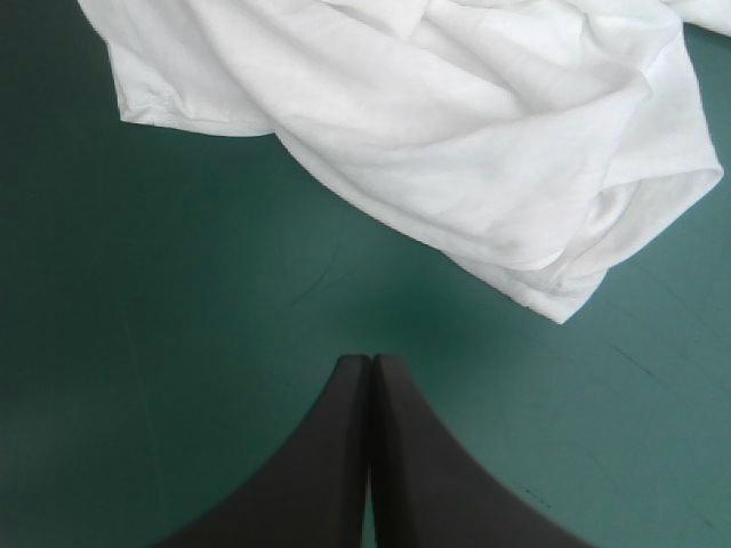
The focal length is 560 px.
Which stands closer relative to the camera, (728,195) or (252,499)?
(252,499)

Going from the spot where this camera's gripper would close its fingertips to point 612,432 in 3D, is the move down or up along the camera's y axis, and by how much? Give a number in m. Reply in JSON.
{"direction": "down", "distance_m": 0.045}

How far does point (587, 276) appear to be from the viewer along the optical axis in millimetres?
239

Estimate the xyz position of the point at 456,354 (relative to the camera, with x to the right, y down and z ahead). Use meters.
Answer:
(0.040, 0.047, 0.247)

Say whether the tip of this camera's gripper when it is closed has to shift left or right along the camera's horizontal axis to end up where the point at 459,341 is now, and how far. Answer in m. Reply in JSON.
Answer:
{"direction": "right", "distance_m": 0.040}

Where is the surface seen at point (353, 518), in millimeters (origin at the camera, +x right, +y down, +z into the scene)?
(-1, 32, 67)

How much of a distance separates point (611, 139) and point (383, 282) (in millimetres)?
113

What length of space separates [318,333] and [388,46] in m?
0.132

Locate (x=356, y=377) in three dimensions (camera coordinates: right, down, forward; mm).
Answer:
(-1, 24, 106)

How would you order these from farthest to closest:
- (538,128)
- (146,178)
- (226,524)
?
(146,178) → (538,128) → (226,524)

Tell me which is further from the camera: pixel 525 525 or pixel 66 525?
pixel 66 525

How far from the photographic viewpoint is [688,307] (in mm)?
237

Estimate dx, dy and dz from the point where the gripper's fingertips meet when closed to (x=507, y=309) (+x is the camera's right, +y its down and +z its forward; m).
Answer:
(0.061, -0.005, 0.123)

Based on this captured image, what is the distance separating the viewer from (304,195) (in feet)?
0.887

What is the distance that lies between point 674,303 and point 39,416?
11.45 inches

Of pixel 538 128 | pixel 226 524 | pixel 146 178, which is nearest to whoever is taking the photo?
pixel 226 524

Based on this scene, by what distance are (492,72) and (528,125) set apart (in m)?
0.036

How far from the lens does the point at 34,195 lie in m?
0.299

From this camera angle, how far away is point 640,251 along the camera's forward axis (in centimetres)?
24.0

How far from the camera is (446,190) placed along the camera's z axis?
0.237 metres

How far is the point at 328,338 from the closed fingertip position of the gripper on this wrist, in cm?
13.5

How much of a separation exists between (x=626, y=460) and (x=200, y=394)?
186 mm

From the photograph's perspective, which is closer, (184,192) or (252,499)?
(252,499)

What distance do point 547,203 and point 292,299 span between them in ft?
0.393

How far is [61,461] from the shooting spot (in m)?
0.267

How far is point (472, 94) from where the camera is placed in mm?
250

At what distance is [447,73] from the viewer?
25.0 centimetres
